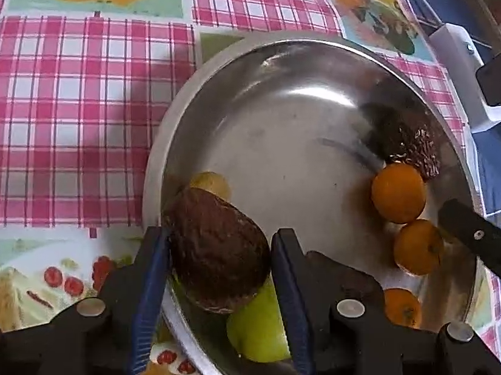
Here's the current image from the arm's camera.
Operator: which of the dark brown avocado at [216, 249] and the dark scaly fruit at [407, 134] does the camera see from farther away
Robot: the dark scaly fruit
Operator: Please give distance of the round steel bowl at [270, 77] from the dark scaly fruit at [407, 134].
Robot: 0.101 m
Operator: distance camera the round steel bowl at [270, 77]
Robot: 0.224 m
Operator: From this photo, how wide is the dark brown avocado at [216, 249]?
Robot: 0.041 m
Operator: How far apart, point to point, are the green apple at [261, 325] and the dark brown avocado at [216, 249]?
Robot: 0.066 m
